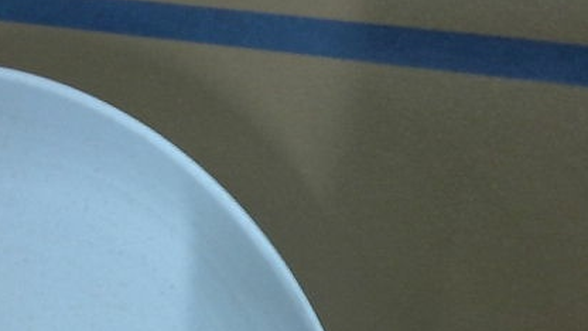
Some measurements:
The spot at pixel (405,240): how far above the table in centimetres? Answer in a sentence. It's 0 cm up.
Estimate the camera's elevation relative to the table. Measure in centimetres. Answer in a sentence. The camera is at 17 cm.
